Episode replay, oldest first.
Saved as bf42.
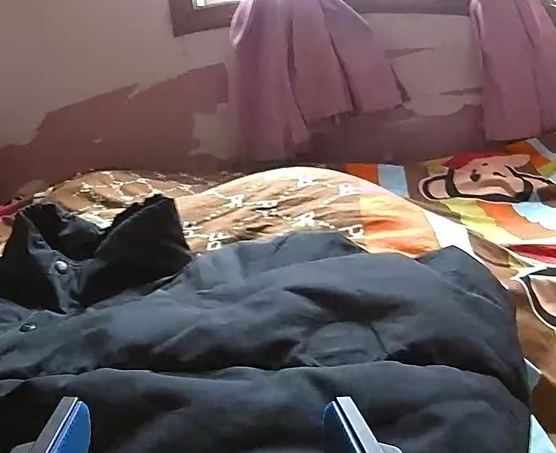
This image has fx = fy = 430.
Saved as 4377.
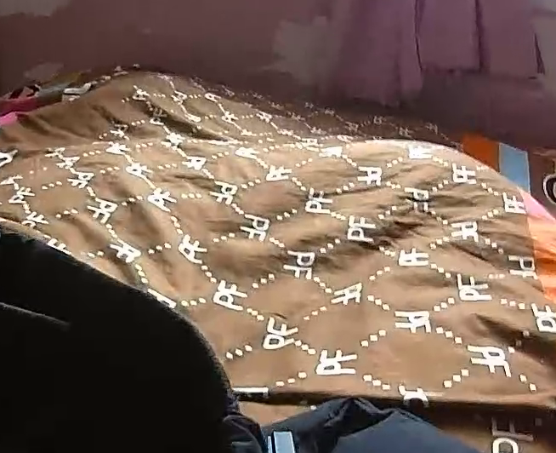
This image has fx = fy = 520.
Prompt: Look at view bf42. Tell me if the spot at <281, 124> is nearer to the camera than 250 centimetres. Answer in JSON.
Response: {"estimate": true}

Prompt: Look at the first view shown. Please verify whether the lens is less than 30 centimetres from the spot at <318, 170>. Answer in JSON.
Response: {"estimate": false}

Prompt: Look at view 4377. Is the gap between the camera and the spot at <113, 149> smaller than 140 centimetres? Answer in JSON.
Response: {"estimate": true}

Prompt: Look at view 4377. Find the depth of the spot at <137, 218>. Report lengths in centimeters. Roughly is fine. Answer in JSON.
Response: {"estimate_cm": 52}

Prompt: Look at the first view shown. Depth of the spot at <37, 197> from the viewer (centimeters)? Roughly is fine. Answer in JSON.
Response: {"estimate_cm": 99}

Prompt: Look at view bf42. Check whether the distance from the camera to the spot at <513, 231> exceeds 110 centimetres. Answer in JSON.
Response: {"estimate": false}

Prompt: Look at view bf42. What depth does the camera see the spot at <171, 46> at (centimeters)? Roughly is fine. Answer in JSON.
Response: {"estimate_cm": 122}

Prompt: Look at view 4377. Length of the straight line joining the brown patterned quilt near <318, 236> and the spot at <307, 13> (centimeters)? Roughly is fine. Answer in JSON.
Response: {"estimate_cm": 86}

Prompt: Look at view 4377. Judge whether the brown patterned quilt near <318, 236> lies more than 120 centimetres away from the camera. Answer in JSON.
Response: {"estimate": false}

